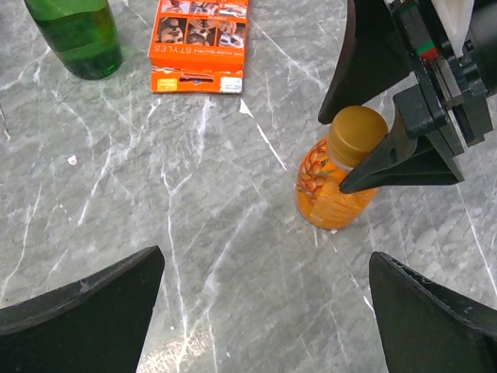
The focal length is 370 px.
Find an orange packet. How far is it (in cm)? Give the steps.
Location: (200, 28)
Opposite edges: (152, 38), (245, 39)
Apparent span = sqrt((245 - 152)**2 + (39 - 38)**2) = 93 px
True span ~ 9.9 cm
Distance = focal length * true span / apparent span = 370 * 9.9 / 93 = 39.4 cm
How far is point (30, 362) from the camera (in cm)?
7.2
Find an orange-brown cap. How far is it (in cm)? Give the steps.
Location: (359, 127)
Opposite edges: (332, 154), (375, 111)
Apparent span = sqrt((375 - 332)**2 + (154 - 111)**2) = 61 px
True span ~ 4.2 cm
Distance = focal length * true span / apparent span = 370 * 4.2 / 61 = 25.5 cm
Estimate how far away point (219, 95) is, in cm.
39.7
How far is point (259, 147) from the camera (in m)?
0.375
